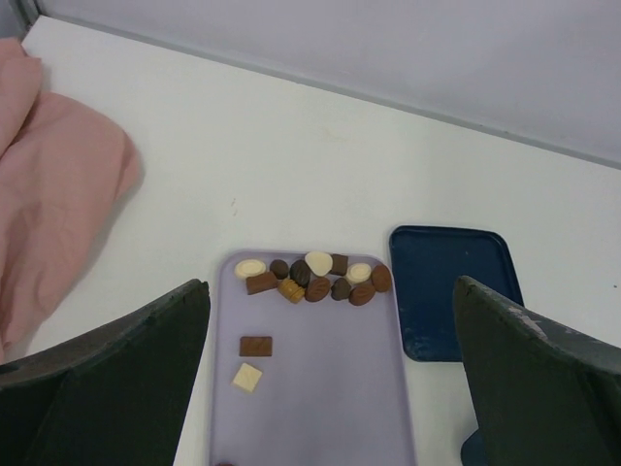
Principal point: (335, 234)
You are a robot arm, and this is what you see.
Prompt: In the camera's frame, with x forward, y left, z up, what is the (x, y, z) position of the cream square in centimeters?
Response: [44.3, 9.3, -15.2]

Prompt: Where does the brown bar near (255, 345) lie, in centimeters, relative to the point between the gripper's closed fingertips? Use camera axes x forward, y left, z up.
Response: [31.2, 8.6, -10.3]

